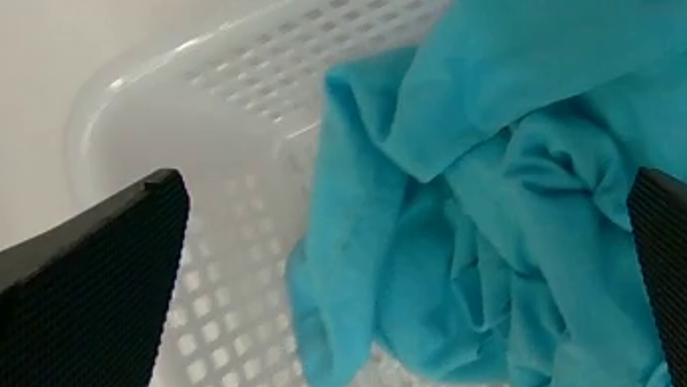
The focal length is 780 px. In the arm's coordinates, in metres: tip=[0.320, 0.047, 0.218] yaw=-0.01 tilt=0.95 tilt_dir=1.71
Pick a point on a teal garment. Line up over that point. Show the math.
Teal garment: pixel (604, 139)
Where the gripper would land: (492, 165)
Error right in the picture ≈ 0.040 m
Error up in the picture ≈ 0.008 m
Picture right, in the arm's axes = (cos(yaw), sin(yaw)) = (cos(-0.01), sin(-0.01)) = (1.000, -0.010)
Picture up, in the arm's axes = (-sin(yaw), cos(yaw)) = (0.010, 1.000)
Move = error right * picture right + error up * picture up = 0.040 * (1.000, -0.010) + 0.008 * (0.010, 1.000) = (0.040, 0.008) m
New position = tip + move = (0.320, 0.047) + (0.040, 0.008) = (0.360, 0.055) m
Length of the move = sqrt(0.040^2 + 0.008^2) = 0.041 m
Lined up before the move (within 0.02 m)? 0.041 >= 0.02, so no
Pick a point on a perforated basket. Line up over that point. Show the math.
Perforated basket: pixel (267, 50)
Where the gripper would land: (492, 165)
Error right in the picture ≈ -0.082 m
Error up in the picture ≈ 0.043 m
Picture right, in the arm's axes = (cos(yaw), sin(yaw)) = (cos(-0.01), sin(-0.01)) = (1.000, -0.010)
Picture up, in the arm's axes = (-sin(yaw), cos(yaw)) = (0.010, 1.000)
Move = error right * picture right + error up * picture up = -0.082 * (1.000, -0.010) + 0.043 * (0.010, 1.000) = (-0.082, 0.044) m
New position = tip + move = (0.320, 0.047) + (-0.082, 0.044) = (0.238, 0.091) m
Length of the move = sqrt((-0.082)^2 + 0.044^2) = 0.093 m
Lined up before the move (within 0.02 m)? 0.093 >= 0.02, so no
